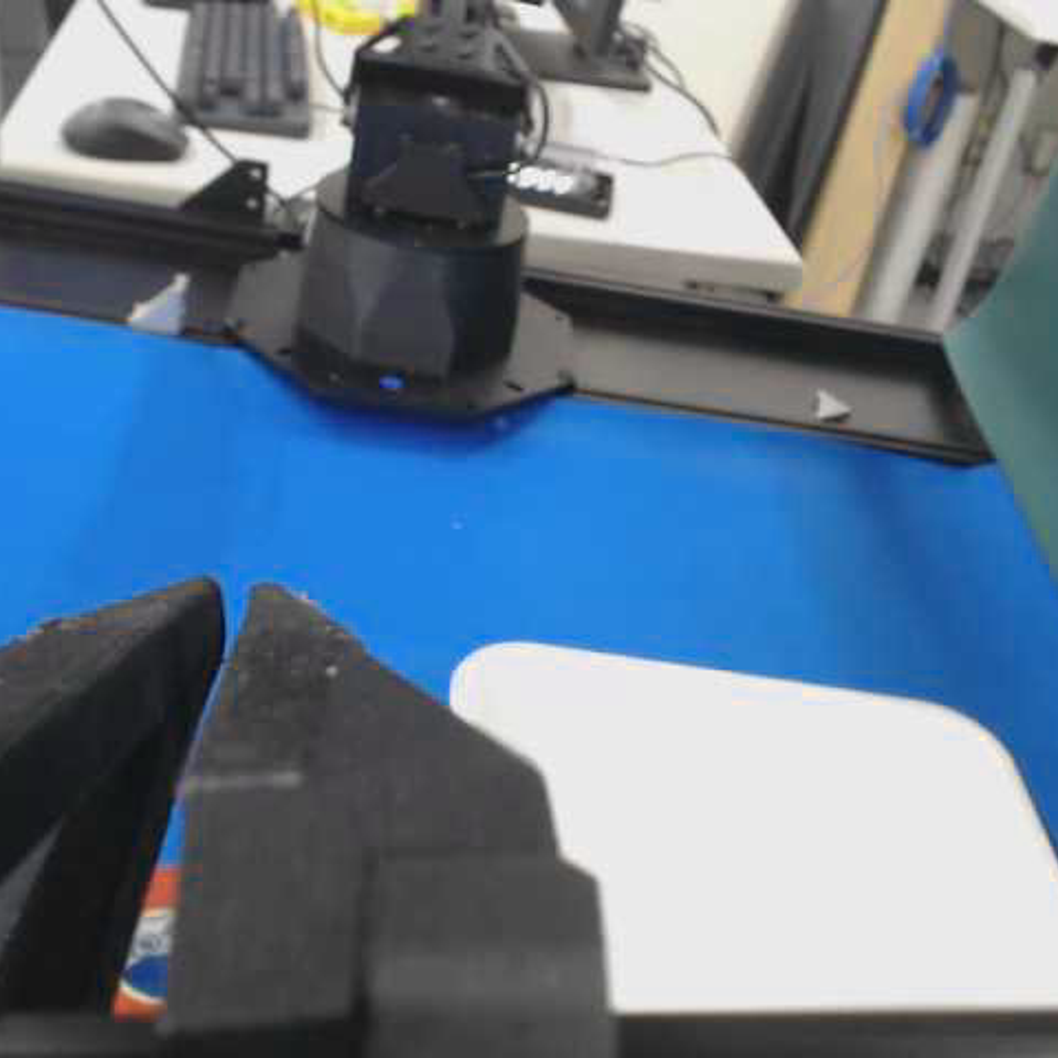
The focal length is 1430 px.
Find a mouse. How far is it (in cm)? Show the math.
Pixel: (124, 128)
Opposite edges: (62, 130), (184, 130)
Span in the image = 184 - 62 = 122 px
Real span ~ 8.9 cm
Distance = focal length * real span / span in the image = 1430 * 8.9 / 122 = 104.3 cm
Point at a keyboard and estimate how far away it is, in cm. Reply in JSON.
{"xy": [236, 62], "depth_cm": 125.8}
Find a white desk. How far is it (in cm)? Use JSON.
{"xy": [662, 208], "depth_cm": 119.6}
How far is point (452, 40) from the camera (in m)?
0.704
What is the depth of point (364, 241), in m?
0.714
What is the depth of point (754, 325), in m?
0.908
